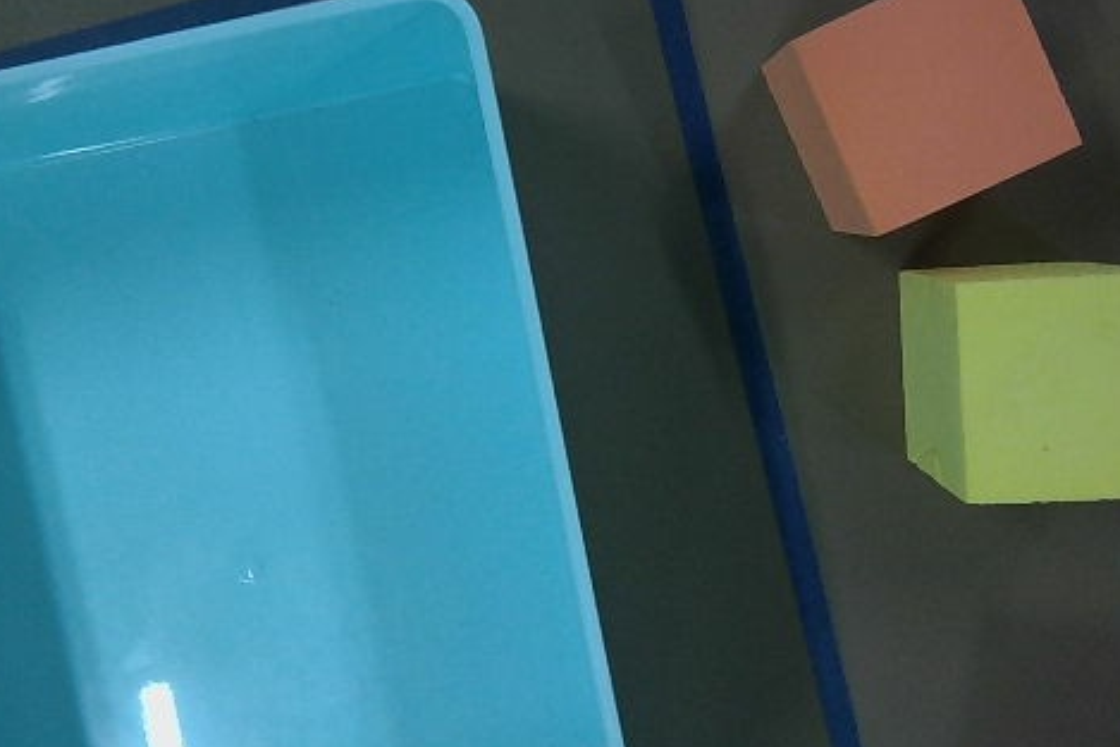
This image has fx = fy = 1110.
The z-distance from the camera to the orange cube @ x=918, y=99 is thirty-one centimetres.
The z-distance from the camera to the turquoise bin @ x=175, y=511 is thirty-eight centimetres.
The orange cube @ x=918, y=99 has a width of seven centimetres.
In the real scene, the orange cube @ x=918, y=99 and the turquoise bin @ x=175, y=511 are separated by twenty-seven centimetres, point to point.
